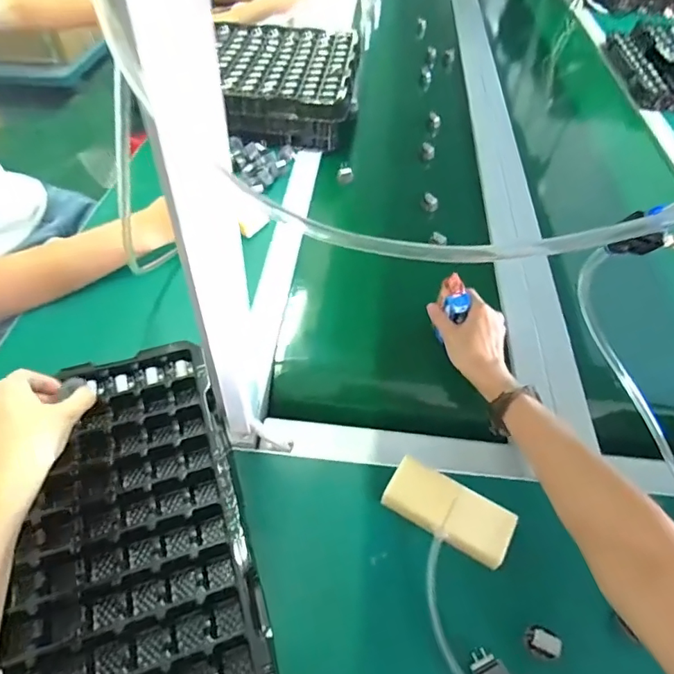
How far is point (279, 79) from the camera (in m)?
0.967
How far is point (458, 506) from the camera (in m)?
0.466
